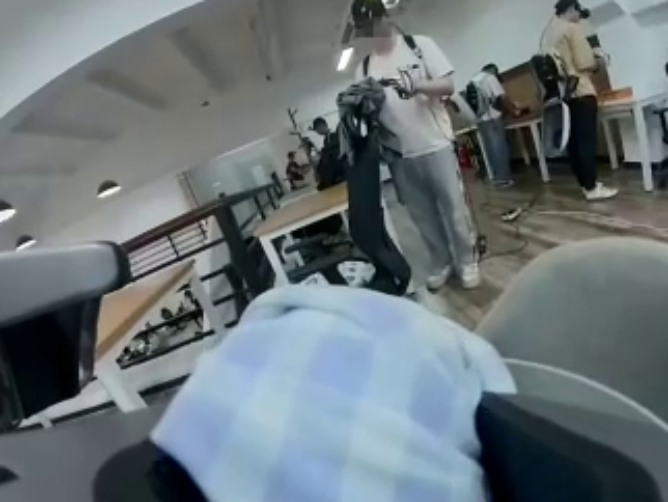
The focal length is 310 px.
Check whether the width of the garment @ (432, 191) is under 0.2 m.
No
the depth at the garment @ (432, 191)? A rough figure will do. Reply in plain English.
Maybe 1.8 m.
